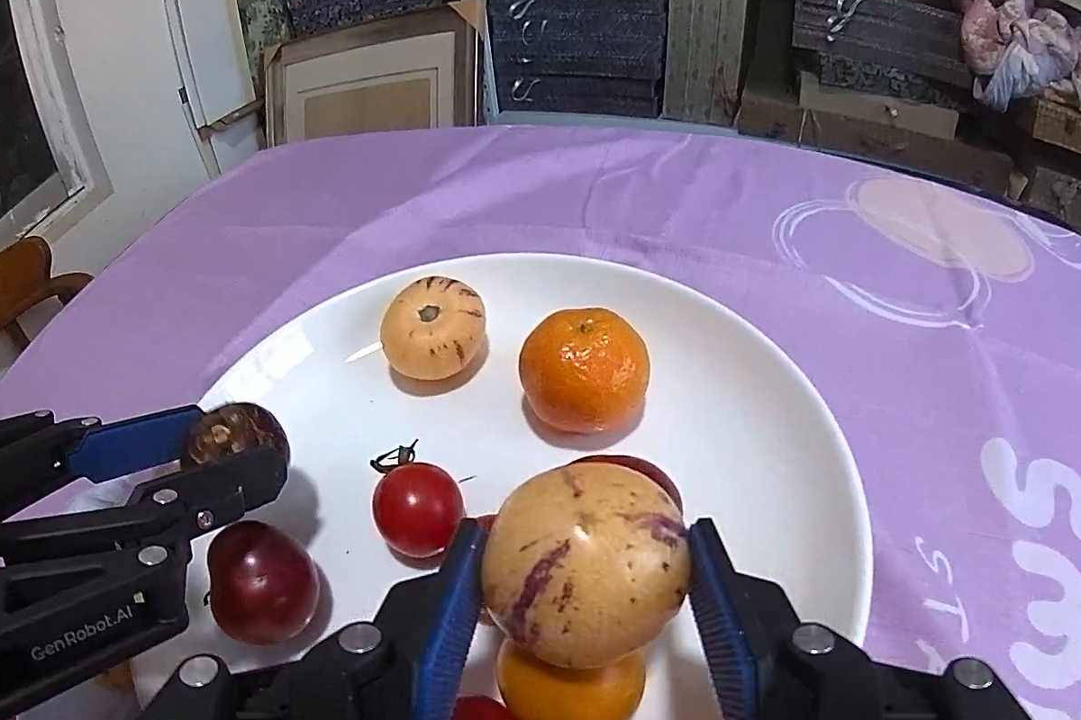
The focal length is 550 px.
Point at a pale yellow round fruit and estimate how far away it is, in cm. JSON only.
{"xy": [585, 558], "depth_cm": 9.8}
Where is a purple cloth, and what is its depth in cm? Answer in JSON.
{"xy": [980, 363], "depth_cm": 24.2}
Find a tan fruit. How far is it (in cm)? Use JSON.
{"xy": [435, 322], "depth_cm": 22.1}
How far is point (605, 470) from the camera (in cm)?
11.3
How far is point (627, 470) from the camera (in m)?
0.115
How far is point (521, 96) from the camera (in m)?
1.166
